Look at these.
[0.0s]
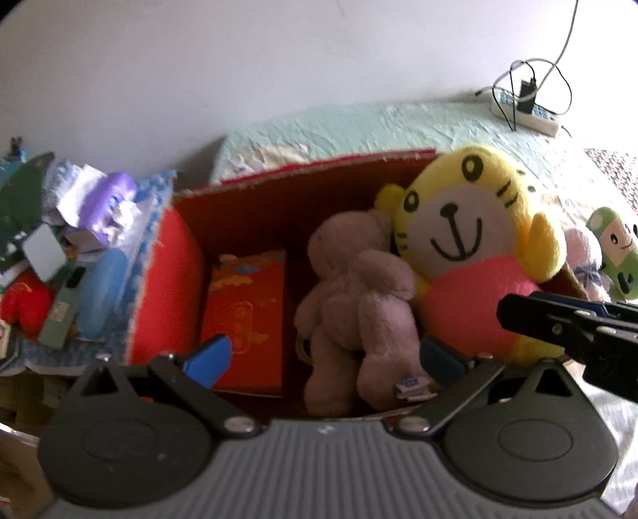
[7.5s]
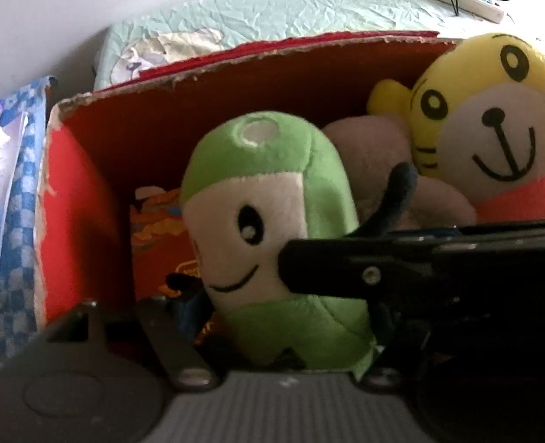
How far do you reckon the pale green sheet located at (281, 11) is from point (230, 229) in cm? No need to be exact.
About 43 cm.
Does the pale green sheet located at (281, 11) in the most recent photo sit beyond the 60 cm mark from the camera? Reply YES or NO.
NO.
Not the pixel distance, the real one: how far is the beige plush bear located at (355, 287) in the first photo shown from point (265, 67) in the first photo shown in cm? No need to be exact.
It's about 50 cm.
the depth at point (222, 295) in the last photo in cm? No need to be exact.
I'd estimate 11 cm.
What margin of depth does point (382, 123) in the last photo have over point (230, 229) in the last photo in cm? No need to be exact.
The gap is 5 cm.
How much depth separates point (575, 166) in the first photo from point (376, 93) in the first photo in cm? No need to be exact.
Roughly 14 cm.
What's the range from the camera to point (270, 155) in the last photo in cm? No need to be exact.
Maybe 11 cm.
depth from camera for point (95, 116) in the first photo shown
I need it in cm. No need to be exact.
About 44 cm from the camera.
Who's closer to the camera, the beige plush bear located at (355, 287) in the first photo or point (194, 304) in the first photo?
The beige plush bear located at (355, 287) in the first photo is in front.
